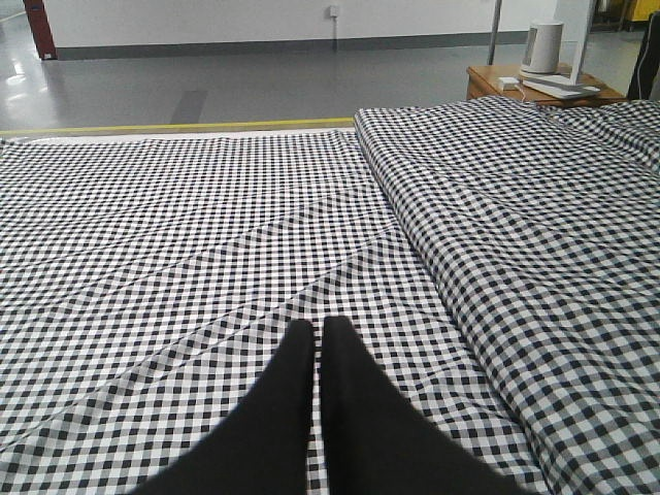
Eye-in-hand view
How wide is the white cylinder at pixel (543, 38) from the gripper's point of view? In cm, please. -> 11
